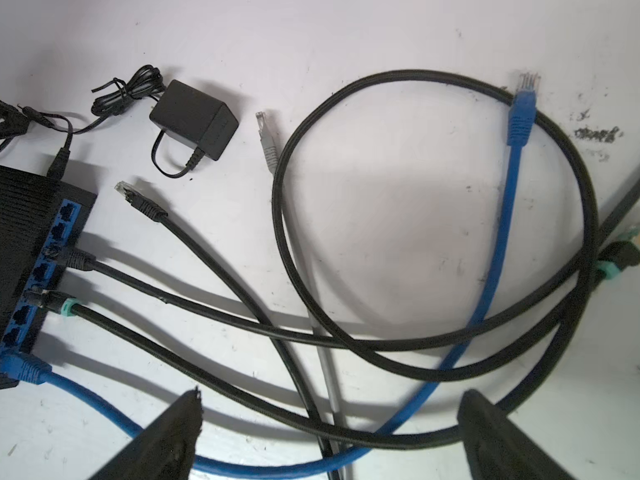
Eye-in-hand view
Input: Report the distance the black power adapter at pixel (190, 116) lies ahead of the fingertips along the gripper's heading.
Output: Around 15.3 centimeters to go.
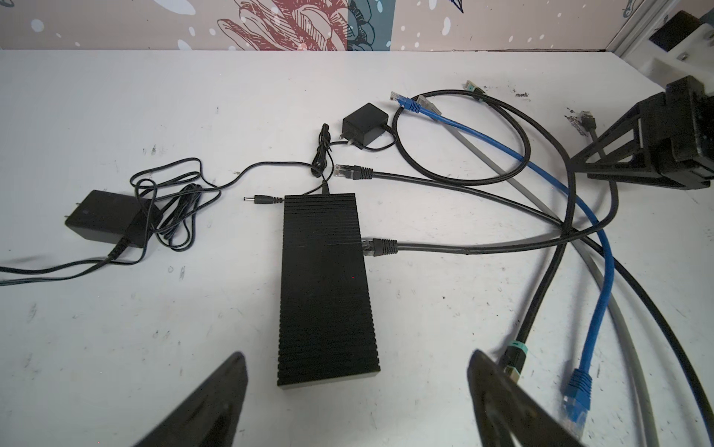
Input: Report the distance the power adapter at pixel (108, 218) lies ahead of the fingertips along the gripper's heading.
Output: Around 12.2 centimeters to go.
